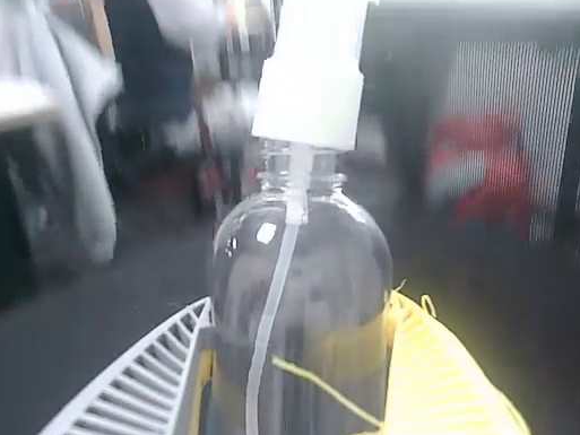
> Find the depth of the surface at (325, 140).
About 105 millimetres
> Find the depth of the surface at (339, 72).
About 105 millimetres
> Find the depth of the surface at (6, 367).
About 358 millimetres
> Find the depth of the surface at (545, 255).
About 450 millimetres
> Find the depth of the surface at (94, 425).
About 86 millimetres
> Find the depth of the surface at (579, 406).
About 301 millimetres
